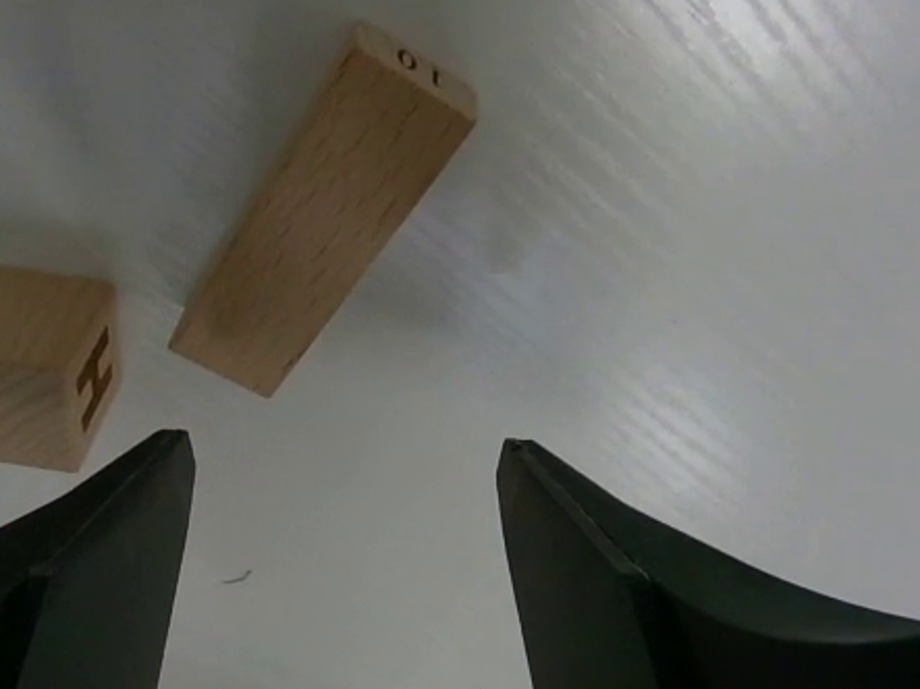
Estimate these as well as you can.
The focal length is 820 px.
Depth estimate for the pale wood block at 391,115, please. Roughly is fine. Approximately 0.13 m.
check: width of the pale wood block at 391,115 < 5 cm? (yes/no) yes
